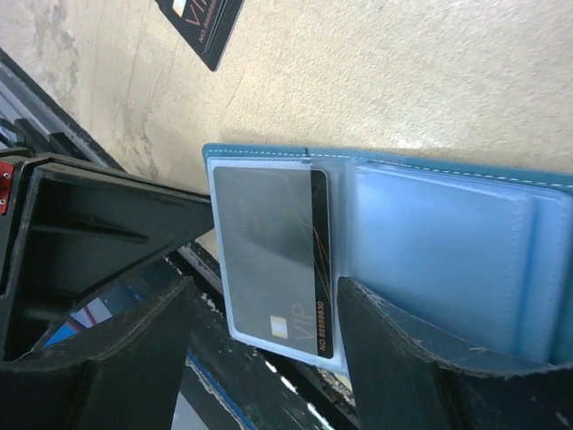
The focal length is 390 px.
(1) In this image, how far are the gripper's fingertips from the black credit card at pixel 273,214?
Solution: 32 mm.
